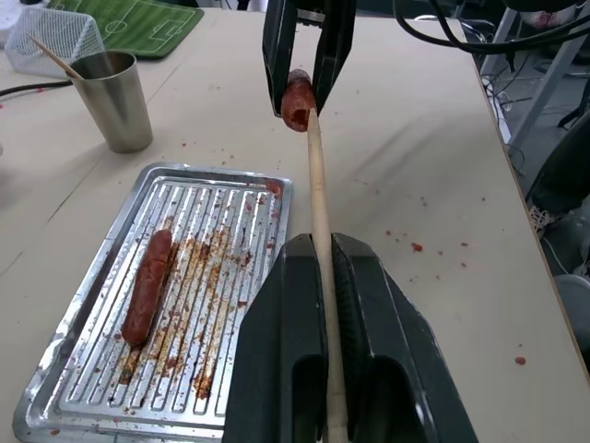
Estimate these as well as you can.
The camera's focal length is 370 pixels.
Seen from the camera, the steel cup at [115, 101] lies at a depth of 34.3 centimetres.
From the viewpoint of this photo, the wooden skewer at [317, 195] is 11.2 centimetres away.
The estimated distance from the steel cup at [115, 101] to the wooden skewer at [317, 195] is 31.0 centimetres.
As the crow flies, the point at [193, 341] to the point at [560, 396] is 22.1 centimetres.
Checking the point at [363, 224] against the point at [393, 315], the one with less depth is the point at [393, 315].
The depth of the point at [170, 392] is 21.1 centimetres.
The distance from the point at [170, 392] to the point at [363, 224] is 18.7 centimetres.
